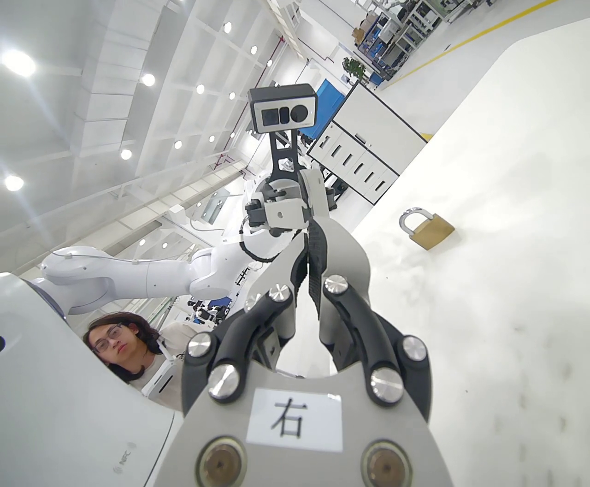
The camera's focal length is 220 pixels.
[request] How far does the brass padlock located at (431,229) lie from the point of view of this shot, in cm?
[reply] Around 27.7 centimeters
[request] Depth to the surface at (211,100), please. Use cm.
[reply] Around 465.6 centimeters
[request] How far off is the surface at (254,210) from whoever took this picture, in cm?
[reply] Around 20.9 centimeters
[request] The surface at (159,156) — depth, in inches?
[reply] Around 169.2 inches
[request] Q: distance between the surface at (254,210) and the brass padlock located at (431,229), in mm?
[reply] Around 220 millimeters
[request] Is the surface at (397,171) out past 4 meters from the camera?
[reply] No
